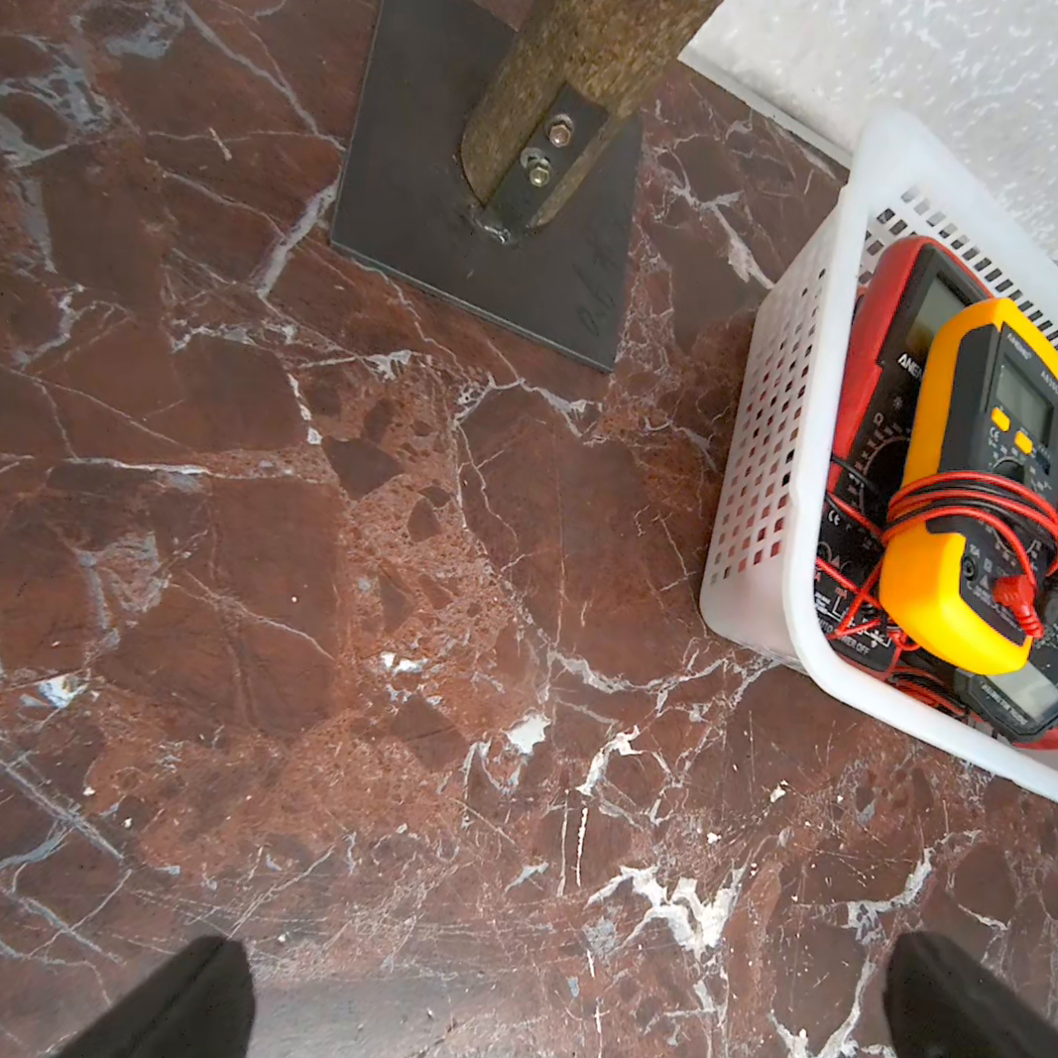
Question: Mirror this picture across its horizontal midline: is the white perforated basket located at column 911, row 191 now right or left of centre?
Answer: Right

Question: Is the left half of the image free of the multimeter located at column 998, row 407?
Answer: Yes

